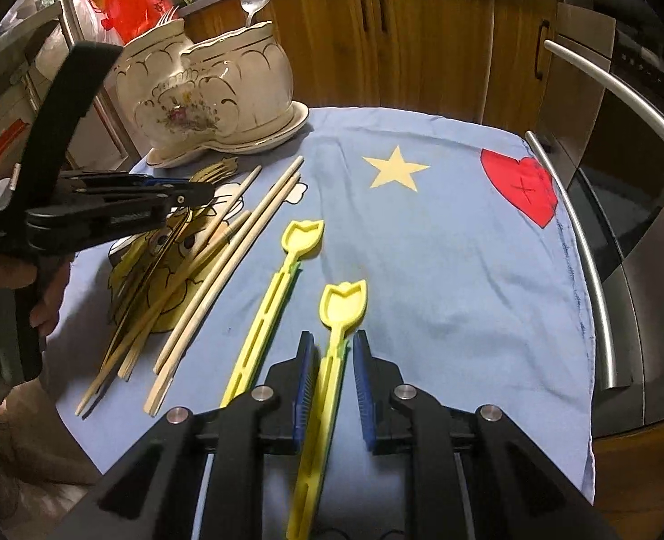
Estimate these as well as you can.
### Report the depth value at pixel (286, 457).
9.9 cm

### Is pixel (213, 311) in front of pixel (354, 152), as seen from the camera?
Yes

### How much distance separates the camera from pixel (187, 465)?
4.9 cm

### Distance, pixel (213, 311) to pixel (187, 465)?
10.6 cm

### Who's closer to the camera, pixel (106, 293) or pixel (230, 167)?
Pixel (106, 293)

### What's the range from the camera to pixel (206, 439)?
6.0 cm

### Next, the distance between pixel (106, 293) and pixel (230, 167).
15.5 cm

